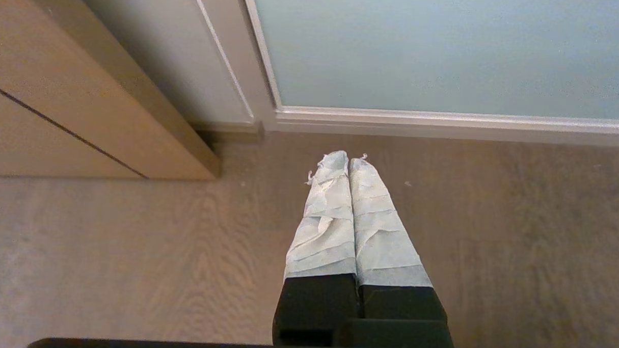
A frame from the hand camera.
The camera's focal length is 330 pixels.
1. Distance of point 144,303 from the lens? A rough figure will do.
0.67 metres
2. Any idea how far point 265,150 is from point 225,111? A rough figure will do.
0.14 metres
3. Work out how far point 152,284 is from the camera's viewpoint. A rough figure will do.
0.68 metres
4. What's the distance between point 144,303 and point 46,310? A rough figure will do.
0.21 metres
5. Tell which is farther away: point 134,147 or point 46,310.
Point 46,310
